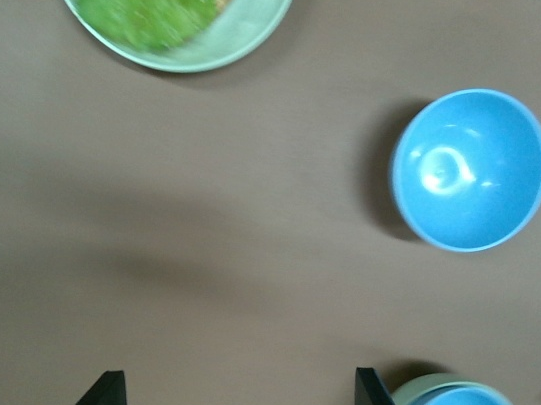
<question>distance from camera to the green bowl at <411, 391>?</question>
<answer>About 0.369 m from the camera.</answer>
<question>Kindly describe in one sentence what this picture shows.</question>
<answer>The picture shows a greyish-brown surface seen from above, with a shiny blue bowl at the right, a pale green dish holding something leafy and bright green at the top, partly visible green and blue dishware at the lower right, and two dark gripper tips at the bottom edge.</answer>
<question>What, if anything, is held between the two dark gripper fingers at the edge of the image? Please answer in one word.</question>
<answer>Nothing</answer>
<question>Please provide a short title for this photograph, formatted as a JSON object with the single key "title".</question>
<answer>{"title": "Overhead View of Dishes on a Plain Surface"}</answer>
